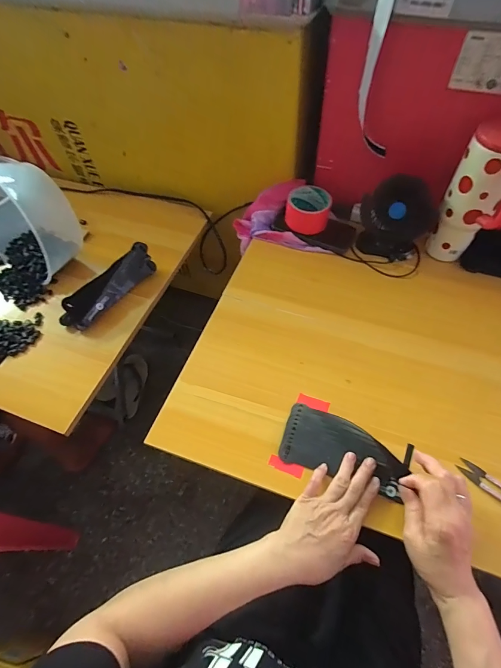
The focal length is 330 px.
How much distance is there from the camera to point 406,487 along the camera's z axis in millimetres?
382

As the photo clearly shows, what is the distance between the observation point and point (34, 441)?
3.564 feet

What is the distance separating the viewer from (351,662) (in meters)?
0.375

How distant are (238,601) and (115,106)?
1.005 meters

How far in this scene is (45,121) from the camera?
0.931m

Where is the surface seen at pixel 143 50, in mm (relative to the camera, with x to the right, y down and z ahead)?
(-230, -609, 804)

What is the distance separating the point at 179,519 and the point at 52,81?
1.116m

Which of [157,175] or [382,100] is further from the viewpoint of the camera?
[157,175]

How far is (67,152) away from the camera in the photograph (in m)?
0.963

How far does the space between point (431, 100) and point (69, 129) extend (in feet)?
2.708

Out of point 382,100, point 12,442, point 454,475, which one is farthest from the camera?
point 12,442

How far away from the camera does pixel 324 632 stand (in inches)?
15.43

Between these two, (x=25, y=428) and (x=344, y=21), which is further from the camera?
(x=25, y=428)

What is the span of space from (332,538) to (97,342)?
22.45 inches

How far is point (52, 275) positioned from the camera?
71.3cm

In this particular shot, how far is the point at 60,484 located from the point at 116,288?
683mm

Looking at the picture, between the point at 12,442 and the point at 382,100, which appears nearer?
the point at 382,100

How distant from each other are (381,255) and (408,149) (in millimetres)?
202

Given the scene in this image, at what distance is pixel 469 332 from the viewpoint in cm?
59.7

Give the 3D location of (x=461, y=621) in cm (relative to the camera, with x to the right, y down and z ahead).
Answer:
(21.3, 29.1, 30.4)

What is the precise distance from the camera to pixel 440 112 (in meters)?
0.599

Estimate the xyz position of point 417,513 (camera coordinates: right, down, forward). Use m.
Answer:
(0.193, 0.209, 0.362)

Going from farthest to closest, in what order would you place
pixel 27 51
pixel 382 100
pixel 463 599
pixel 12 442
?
pixel 12 442 > pixel 27 51 > pixel 382 100 > pixel 463 599
